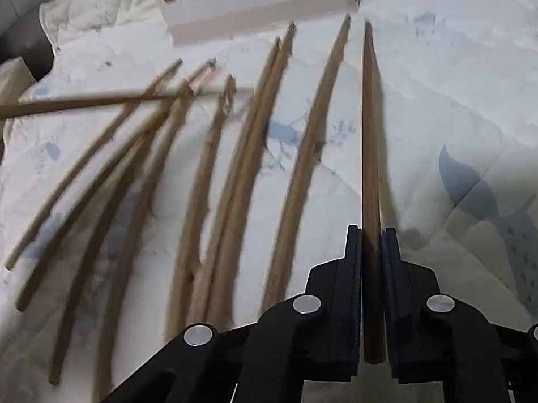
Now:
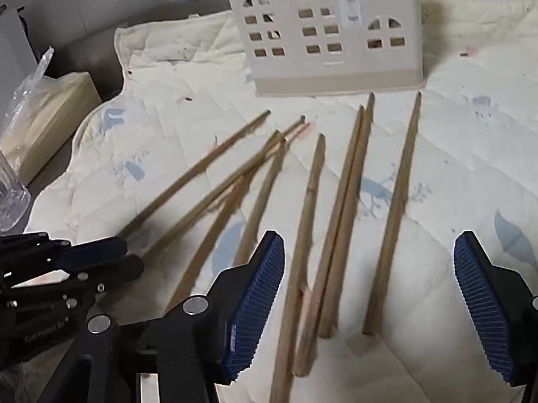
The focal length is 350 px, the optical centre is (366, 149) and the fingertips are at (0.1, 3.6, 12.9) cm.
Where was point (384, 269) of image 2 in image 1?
[285, 240]
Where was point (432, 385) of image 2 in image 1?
out of view
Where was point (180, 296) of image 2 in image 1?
[79, 288]
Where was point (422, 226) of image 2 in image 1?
[341, 177]
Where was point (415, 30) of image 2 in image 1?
out of view
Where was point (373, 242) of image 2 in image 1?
[277, 203]
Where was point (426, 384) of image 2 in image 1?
out of view
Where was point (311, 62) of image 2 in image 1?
out of view
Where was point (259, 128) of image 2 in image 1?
[171, 81]
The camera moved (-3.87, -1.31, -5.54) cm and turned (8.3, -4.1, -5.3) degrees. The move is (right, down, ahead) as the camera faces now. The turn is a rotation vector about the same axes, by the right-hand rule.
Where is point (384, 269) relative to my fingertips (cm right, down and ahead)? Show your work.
Same point in image 1: (285, 240)
Lens distortion: small
Without the rotation = (285, 240) rotated by (-8.3, 4.1, 5.3) degrees = (297, 288)
Disparity in x = 297 - 384 = -87 px
Pixels from centre = 297 - 366 = -69 px
Depth = (focal length · move right - pixels from centre · move ahead) / disparity = (350 · (-3.87) - (-69) · (-5.54)) / (-87) = (-1354.5 - 382.26) / (-87) = -1736.76 / (-87) = 20.0 cm
Right of the camera ≈ 1.0 cm
Down from the camera ≈ 7.1 cm
Offset = (right, down, depth) - fingertips = (1.0, 7.1, 20.0) - (0.1, 3.6, 12.9) = (0.9, 3.5, 7.1) cm
Between the fingers? no
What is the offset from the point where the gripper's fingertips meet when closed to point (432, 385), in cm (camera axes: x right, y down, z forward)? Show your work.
Same point in image 1: out of view, so can't triangulate
Depth ≈ 14.0 cm
Right of the camera ≈ 3.2 cm
Down from the camera ≈ 11.5 cm
Offset = (right, down, depth) - fingertips = (3.2, 11.5, 14.0) - (0.1, 3.6, 12.9) = (3.1, 7.9, 1.1) cm
Between the fingers? no
